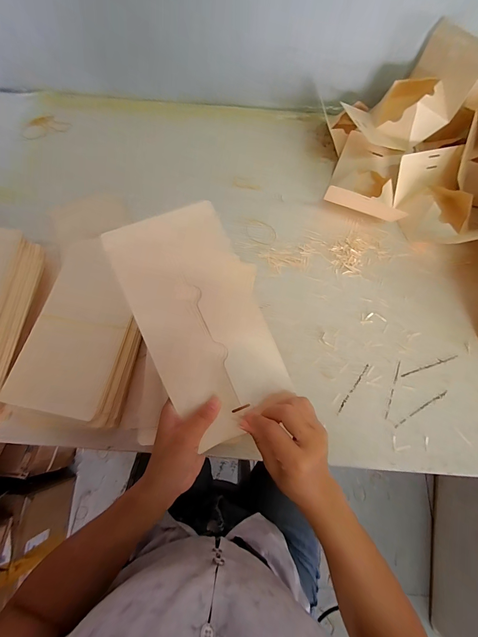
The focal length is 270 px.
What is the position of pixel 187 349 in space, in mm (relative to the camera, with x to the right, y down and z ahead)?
(-55, 33, 289)

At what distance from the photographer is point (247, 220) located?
0.493 metres

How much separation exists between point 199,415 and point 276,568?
29.2cm

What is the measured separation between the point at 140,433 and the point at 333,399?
27.2 centimetres

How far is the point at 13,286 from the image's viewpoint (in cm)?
35.9

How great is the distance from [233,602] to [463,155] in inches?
27.17

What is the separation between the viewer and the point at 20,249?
0.371m

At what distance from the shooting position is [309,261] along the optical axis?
0.475 metres

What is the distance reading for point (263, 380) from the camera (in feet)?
0.999

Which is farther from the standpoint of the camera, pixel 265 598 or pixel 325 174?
pixel 325 174

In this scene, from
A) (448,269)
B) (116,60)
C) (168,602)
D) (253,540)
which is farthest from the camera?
(116,60)

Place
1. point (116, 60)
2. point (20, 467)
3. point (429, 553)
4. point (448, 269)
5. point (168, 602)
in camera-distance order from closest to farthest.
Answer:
point (168, 602) < point (448, 269) < point (116, 60) < point (20, 467) < point (429, 553)

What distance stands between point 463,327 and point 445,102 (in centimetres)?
38.4

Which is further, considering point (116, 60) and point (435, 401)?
point (116, 60)

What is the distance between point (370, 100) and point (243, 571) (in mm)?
799

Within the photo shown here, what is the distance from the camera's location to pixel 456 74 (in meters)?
0.441

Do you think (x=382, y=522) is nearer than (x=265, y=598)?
No

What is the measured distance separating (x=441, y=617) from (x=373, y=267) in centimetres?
114.3

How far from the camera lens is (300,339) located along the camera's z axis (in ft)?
1.400

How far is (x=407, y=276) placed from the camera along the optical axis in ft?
1.543

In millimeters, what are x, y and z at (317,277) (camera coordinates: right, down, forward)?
(135, -70, 467)

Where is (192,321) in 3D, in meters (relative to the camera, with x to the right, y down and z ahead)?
(-0.050, 0.003, 0.292)

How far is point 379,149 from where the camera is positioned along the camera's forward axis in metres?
0.510
